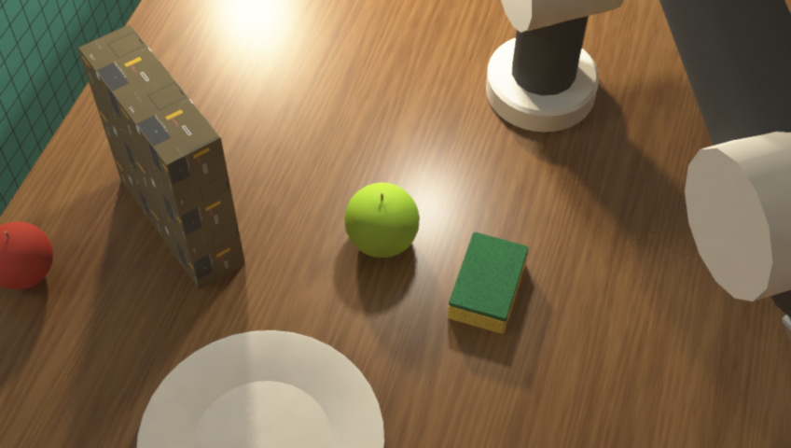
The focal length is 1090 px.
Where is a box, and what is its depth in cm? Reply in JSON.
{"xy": [165, 154], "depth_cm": 95.5}
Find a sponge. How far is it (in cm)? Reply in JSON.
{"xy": [488, 282], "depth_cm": 108.6}
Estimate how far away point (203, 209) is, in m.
1.02
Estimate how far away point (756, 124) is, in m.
0.66
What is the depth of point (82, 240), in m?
1.15
